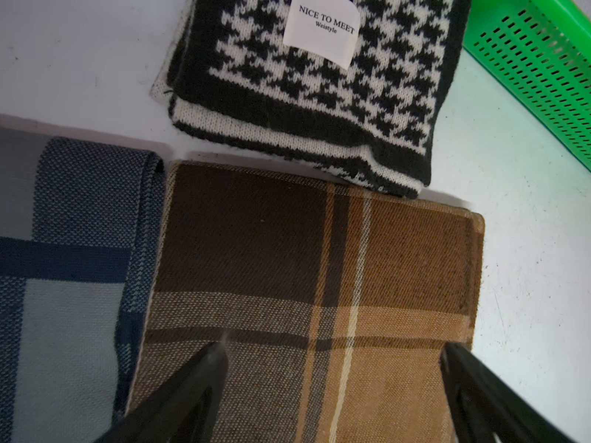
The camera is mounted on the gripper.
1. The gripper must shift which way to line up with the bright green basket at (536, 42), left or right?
The answer is right.
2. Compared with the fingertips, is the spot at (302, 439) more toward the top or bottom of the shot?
The spot at (302, 439) is nearer the bottom of the shot than the fingertips.
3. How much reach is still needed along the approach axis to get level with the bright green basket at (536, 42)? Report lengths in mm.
183 millimeters from the fingertips.
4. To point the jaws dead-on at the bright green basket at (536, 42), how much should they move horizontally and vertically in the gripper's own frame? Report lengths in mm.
Go 171 millimeters to the right and 118 millimeters up.
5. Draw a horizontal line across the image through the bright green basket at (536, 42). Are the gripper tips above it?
No.
